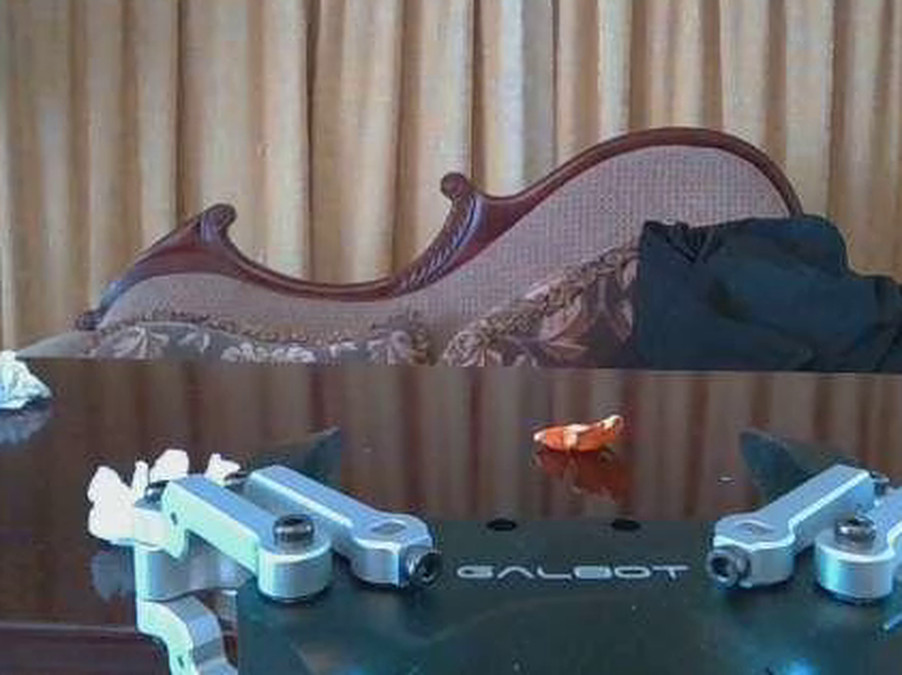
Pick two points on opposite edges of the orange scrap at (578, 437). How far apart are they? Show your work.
True span ≈ 5.4 cm
Endpoints: (539, 445), (619, 429)
Apparent span = sqrt((619 - 539)^2 + (445 - 429)^2) = 82 px
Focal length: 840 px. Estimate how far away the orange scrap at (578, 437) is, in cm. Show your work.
Depth = focal length * true span / apparent span = 840 * 5.4 / 82 = 55.3 cm
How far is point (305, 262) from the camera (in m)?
2.424
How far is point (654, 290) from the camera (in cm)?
135.9
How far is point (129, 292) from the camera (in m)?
1.911
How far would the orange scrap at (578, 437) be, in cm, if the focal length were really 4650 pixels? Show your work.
Depth = focal length * true span / apparent span = 4650 * 5.4 / 82 = 306.2 cm
